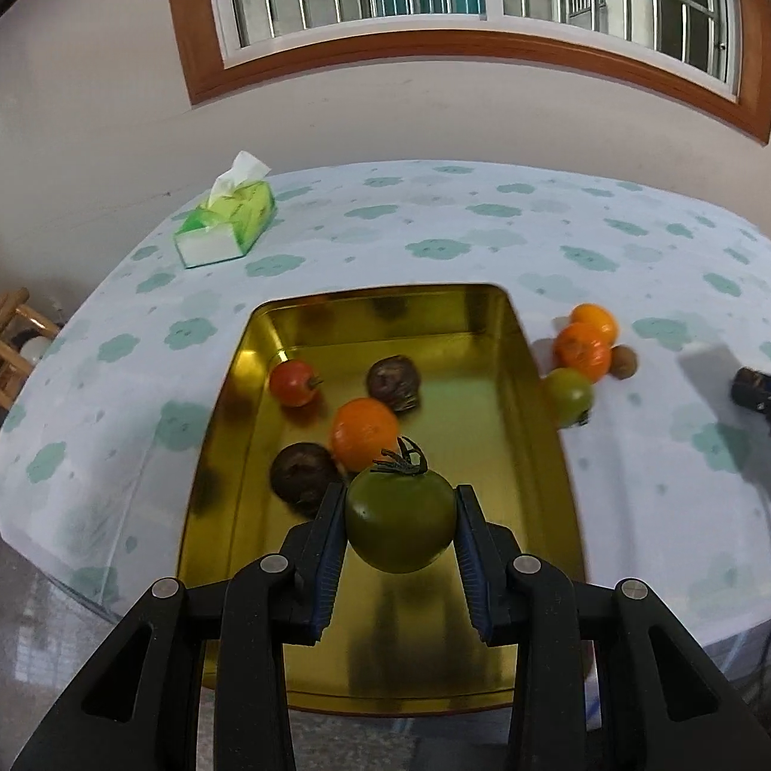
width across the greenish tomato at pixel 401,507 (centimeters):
3.5
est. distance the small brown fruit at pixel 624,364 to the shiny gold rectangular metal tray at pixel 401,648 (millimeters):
226
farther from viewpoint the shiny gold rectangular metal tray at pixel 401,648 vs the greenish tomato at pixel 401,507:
shiny gold rectangular metal tray
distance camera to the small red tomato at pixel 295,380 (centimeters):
22.5
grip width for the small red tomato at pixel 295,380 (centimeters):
3.2
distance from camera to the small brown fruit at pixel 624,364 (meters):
0.224
